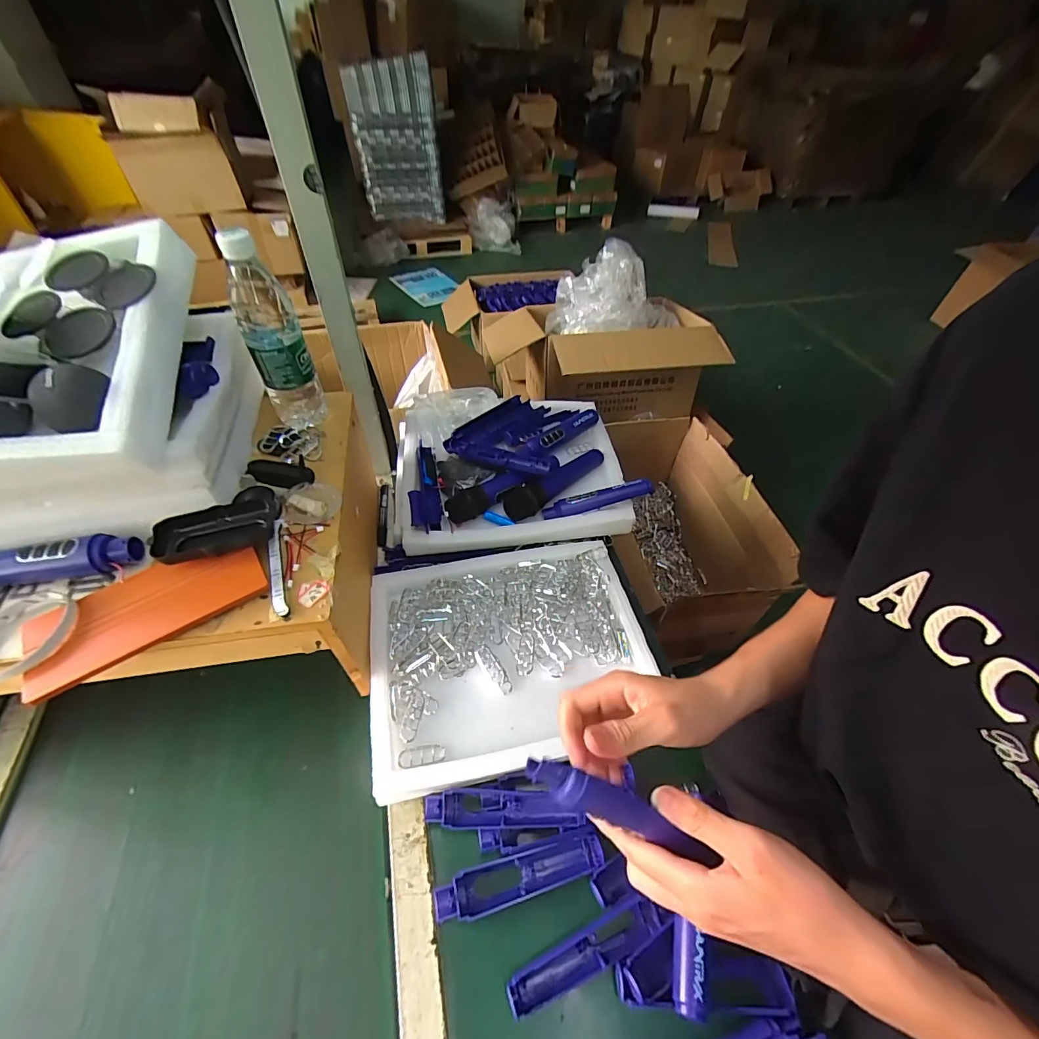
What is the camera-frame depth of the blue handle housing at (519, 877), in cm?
46.9
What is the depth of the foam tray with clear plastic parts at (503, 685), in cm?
60.8
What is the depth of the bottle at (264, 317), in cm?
54.9
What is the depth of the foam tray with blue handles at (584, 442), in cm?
77.5
